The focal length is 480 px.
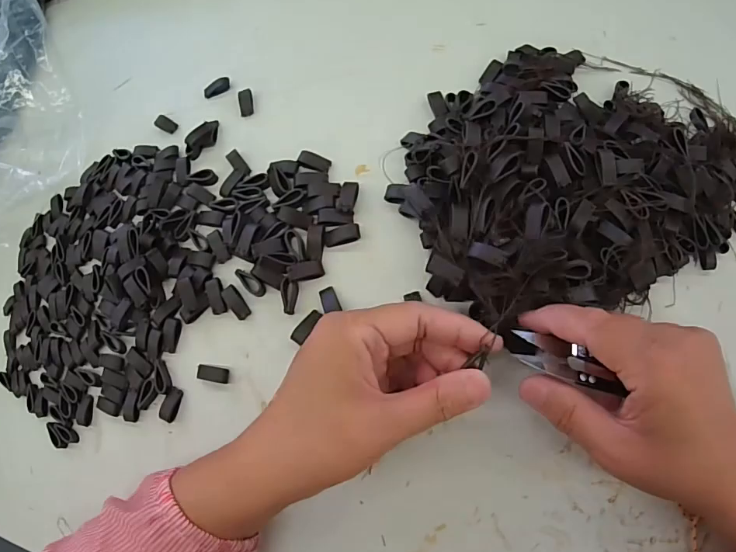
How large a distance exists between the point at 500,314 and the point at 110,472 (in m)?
0.283

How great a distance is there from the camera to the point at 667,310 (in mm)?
259

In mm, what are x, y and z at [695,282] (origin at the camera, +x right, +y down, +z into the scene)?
(215, 2, 261)

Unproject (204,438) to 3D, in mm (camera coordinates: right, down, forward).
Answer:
(-107, 103, 283)

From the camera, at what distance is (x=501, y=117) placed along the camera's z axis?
284 mm

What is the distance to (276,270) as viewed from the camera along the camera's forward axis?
0.295 meters

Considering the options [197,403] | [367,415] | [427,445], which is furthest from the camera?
[197,403]

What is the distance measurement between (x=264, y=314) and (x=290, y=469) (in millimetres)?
122

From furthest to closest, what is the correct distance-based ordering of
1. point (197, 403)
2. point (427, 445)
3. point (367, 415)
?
point (197, 403)
point (427, 445)
point (367, 415)

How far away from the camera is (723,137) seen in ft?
0.847

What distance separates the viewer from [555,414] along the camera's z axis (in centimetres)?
20.8

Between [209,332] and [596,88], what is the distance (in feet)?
1.051

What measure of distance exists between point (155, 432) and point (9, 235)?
24.4 centimetres

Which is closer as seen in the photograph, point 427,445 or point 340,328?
point 340,328

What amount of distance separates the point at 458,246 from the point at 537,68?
151 millimetres

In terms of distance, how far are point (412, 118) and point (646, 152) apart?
0.159 m

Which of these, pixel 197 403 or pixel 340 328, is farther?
pixel 197 403

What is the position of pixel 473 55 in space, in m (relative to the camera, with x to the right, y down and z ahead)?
(0.077, -0.169, 0.329)

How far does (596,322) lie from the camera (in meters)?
0.200

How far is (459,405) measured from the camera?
8.23 inches

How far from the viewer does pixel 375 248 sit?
0.970 ft

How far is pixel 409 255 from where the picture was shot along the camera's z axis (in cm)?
29.0
